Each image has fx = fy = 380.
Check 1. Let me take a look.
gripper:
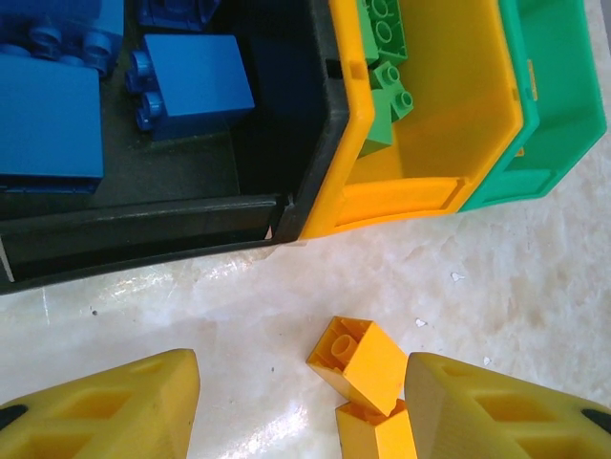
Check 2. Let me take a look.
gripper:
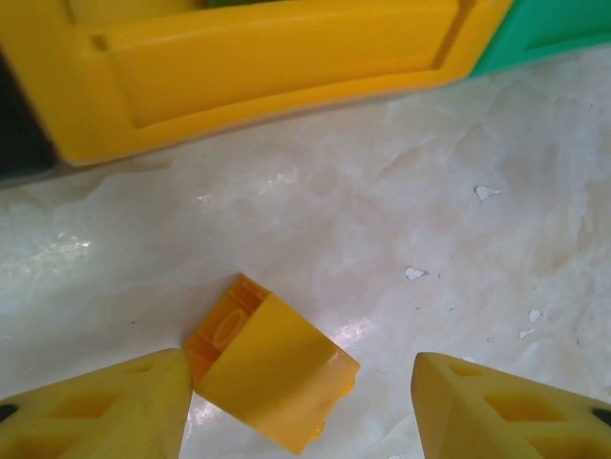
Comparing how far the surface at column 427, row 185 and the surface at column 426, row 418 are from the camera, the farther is the surface at column 427, row 185.
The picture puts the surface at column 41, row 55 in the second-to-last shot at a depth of 0.13m.
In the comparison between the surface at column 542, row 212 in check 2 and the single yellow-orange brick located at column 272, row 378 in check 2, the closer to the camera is the single yellow-orange brick located at column 272, row 378 in check 2.
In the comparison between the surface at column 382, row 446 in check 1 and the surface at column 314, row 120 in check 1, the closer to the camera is the surface at column 314, row 120 in check 1.
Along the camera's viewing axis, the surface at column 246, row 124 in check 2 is 0.13m out.
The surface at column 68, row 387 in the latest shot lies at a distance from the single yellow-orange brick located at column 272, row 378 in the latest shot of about 0.05m.
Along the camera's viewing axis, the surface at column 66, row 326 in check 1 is 0.15m out.
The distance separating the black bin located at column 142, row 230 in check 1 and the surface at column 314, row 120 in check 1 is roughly 0.07m.
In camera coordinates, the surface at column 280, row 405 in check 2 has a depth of 0.10m.
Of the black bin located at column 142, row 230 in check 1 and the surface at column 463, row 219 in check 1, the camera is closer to the black bin located at column 142, row 230 in check 1.
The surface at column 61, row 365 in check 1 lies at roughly 0.14m from the camera.
